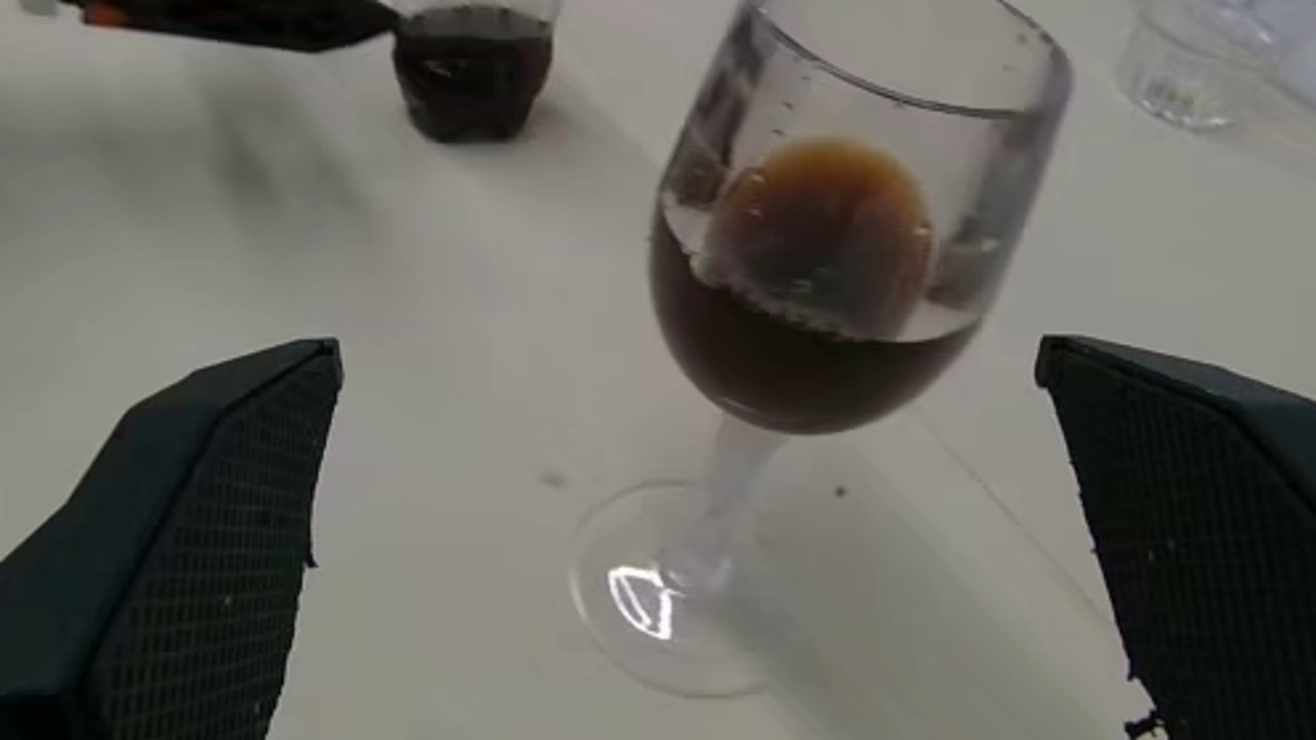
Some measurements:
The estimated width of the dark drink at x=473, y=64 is 5.6 cm.
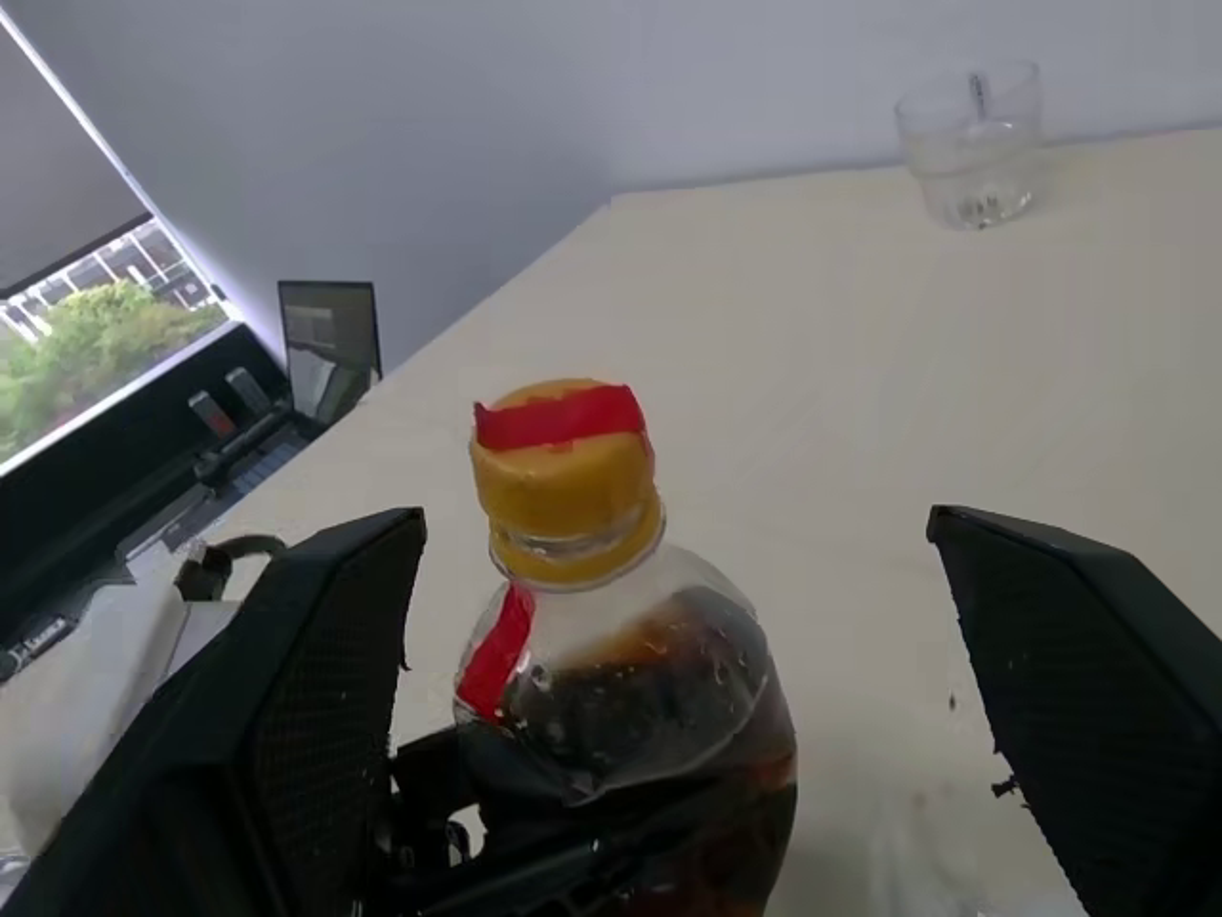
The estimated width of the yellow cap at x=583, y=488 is 2.5 cm.
